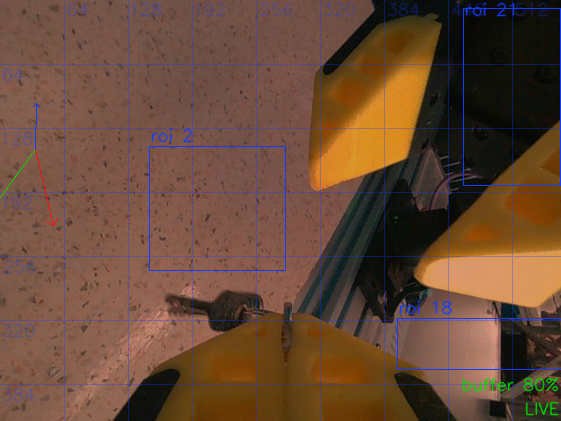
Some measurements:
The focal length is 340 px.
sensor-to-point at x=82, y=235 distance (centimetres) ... 15.7
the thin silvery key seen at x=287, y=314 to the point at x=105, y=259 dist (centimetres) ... 11.2
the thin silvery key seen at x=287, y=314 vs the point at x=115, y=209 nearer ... thin silvery key seen at x=287, y=314
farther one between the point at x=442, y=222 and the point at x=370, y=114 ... point at x=442, y=222
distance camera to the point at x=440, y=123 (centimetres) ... 14.9
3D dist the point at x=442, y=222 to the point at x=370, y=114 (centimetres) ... 29.4
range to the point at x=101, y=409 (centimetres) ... 15.0
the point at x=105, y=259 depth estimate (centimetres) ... 16.3
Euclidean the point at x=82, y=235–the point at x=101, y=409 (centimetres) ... 7.8
